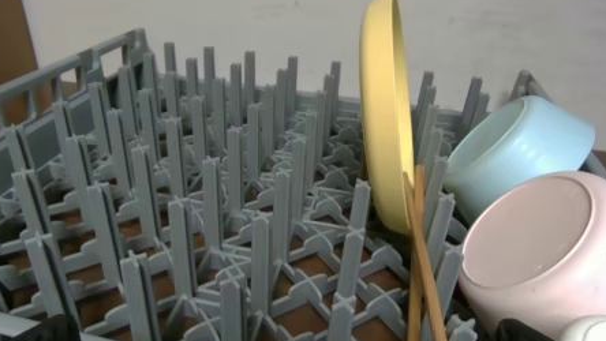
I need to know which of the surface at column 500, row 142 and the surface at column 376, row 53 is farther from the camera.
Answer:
surface at column 500, row 142
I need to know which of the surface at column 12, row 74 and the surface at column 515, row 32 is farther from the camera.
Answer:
surface at column 12, row 74
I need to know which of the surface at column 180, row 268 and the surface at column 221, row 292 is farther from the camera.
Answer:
surface at column 180, row 268
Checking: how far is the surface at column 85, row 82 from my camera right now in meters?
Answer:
0.478
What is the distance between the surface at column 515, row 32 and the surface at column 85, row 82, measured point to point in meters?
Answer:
0.494
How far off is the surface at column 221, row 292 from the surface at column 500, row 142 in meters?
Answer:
0.227
